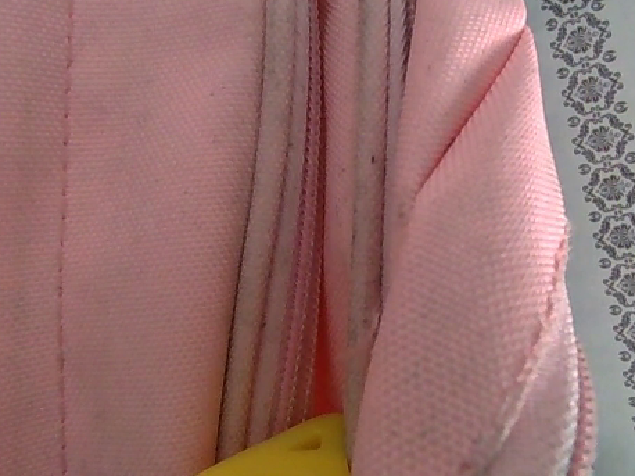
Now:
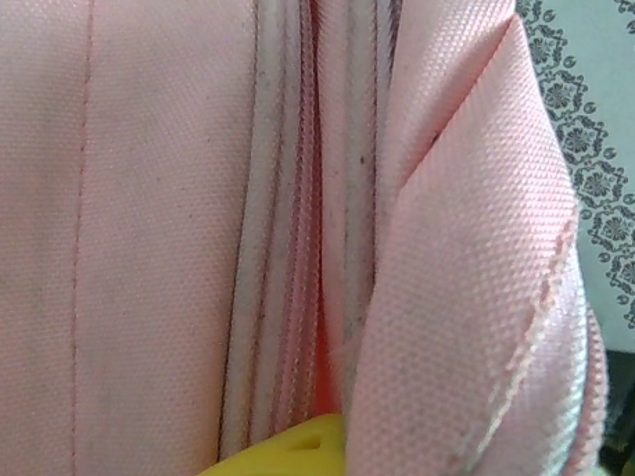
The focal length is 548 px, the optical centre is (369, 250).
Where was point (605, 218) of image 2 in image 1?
[634, 319]
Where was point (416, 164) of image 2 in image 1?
moved
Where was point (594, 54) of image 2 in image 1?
out of view
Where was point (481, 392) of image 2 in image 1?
moved
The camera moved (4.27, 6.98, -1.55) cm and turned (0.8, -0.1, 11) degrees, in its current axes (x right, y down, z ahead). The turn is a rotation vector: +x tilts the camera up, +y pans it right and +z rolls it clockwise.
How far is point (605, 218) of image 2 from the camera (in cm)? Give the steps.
Same point in image 1: (634, 319)
Lens distortion: small
Without the rotation = (634, 319) rotated by (-0.8, 0.1, -11) degrees = (645, 275)
Disparity in y = 275 − 218 = 57 px
Pixels from centre = 275 − 250 = 25 px
Depth = (focal length × move down − pixels from centre × move ahead) ÷ disparity = (548 × 6.98 − 25 × (-1.55)) ÷ 57 = (3825.04 − (-38.75)) ÷ 57 = 3863.79 ÷ 57 = 67.8 cm
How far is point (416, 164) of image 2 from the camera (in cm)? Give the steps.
Same point in image 1: it moved, so can't triangulate
Depth ≈ 7.5 cm
